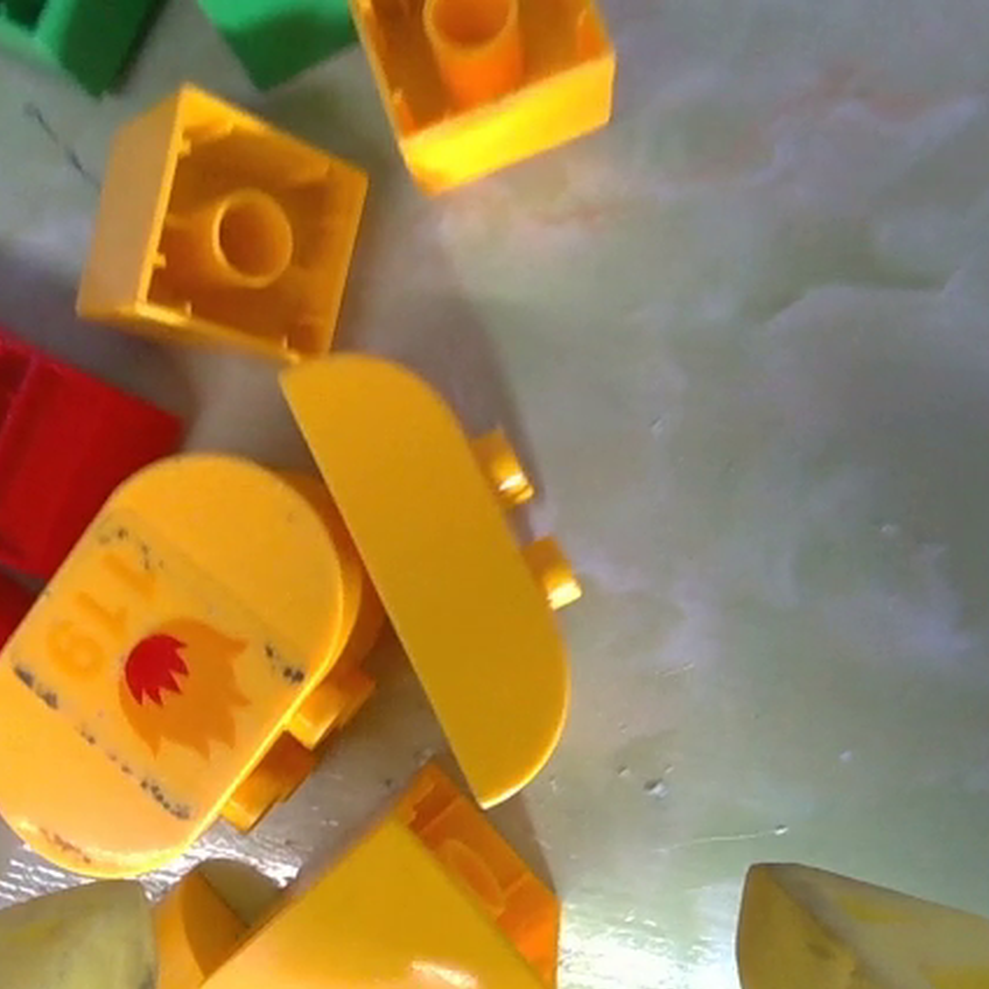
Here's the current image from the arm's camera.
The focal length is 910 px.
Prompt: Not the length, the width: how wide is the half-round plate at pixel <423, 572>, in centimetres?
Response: Approximately 1.9 cm.

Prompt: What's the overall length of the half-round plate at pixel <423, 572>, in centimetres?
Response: Approximately 5.6 cm.

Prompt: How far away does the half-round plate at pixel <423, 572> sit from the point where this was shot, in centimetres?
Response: Approximately 11.7 cm.

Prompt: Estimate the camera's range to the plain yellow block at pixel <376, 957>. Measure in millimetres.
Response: Approximately 119 mm.

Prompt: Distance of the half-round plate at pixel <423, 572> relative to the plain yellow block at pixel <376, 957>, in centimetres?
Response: Approximately 5.1 cm.

